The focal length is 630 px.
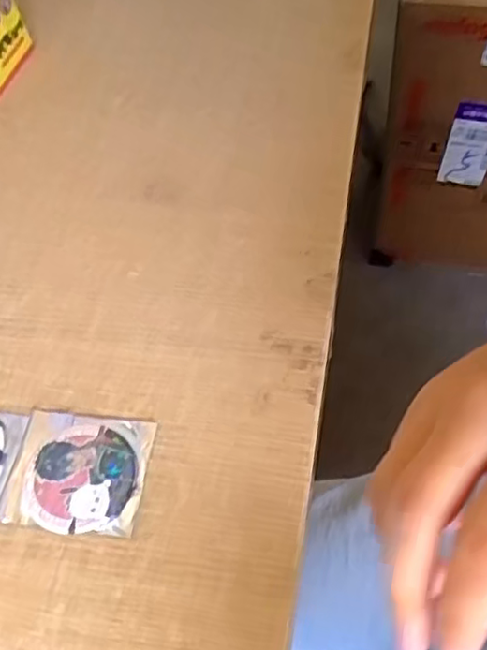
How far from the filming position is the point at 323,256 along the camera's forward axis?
43.2 centimetres

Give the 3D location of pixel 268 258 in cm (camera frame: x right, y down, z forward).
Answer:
(1.8, -4.5, 44.1)

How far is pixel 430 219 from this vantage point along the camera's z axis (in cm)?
116.3

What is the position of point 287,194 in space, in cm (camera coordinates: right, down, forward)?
(3.3, -9.5, 47.4)

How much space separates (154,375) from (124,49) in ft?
1.012

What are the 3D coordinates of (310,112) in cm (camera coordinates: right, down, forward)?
(5.4, -16.6, 51.2)

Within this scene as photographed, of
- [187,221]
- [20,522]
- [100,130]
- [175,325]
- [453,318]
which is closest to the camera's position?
[20,522]

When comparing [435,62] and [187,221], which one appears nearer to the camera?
[187,221]

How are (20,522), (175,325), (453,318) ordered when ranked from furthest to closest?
(453,318) → (175,325) → (20,522)

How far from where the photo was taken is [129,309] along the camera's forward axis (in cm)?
42.9

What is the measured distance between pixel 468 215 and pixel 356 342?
0.360 meters

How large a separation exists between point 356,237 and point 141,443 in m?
0.967

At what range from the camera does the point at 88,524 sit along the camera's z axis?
348 mm

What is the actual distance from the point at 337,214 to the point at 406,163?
65.6 centimetres

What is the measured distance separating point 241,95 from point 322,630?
0.410 meters

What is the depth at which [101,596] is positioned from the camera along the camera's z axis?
333 millimetres

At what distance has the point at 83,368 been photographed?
408mm

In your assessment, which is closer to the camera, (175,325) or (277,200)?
(175,325)

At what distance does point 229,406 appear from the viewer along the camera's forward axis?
1.256 feet

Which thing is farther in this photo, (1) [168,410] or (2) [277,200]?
(2) [277,200]

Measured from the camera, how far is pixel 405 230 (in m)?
1.202

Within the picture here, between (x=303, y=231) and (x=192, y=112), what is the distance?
14.4 centimetres

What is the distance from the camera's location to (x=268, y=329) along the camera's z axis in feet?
1.335
